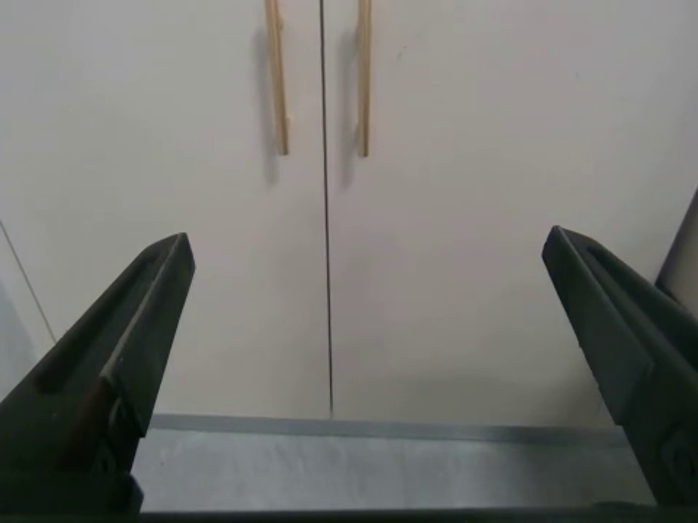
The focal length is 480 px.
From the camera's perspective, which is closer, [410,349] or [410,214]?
[410,214]

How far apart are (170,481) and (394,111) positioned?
27.00 inches

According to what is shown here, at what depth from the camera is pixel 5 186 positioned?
53.3 centimetres

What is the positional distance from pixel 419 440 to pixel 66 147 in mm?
705

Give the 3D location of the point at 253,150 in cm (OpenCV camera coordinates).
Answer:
(-10.3, -11.8, 50.5)

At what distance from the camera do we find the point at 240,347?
66.6cm

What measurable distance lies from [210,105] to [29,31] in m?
0.179

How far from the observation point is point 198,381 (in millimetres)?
706

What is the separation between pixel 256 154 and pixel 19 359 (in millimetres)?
460

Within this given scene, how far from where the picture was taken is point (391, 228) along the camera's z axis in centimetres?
55.5

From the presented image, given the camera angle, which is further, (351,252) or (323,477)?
(323,477)

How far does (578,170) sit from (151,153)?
0.458 m

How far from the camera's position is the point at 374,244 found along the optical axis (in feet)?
1.860

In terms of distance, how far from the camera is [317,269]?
589 millimetres

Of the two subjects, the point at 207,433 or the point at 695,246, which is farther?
the point at 207,433

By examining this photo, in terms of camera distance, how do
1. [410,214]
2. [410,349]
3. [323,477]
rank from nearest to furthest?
[410,214] → [410,349] → [323,477]

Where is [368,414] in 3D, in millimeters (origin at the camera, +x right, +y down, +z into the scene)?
(29, 242, 744)

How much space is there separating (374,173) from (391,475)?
53.2cm

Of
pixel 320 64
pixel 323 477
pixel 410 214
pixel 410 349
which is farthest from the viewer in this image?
pixel 323 477

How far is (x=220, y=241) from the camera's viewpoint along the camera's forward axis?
0.568 metres

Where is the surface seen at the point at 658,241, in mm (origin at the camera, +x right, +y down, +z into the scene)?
(358, -23, 558)

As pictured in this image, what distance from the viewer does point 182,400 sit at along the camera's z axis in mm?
730

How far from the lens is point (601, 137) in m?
0.491
